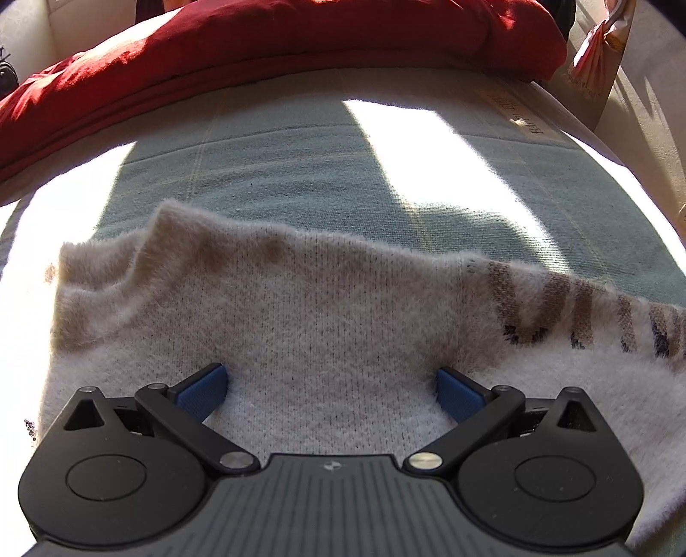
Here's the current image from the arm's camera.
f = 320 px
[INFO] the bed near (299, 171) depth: 23.7 centimetres
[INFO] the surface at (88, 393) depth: 7.4 centimetres
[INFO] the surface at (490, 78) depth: 42.0 centimetres
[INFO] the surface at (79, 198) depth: 25.2 centimetres
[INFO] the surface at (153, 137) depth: 30.2 centimetres
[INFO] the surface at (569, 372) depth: 13.1 centimetres
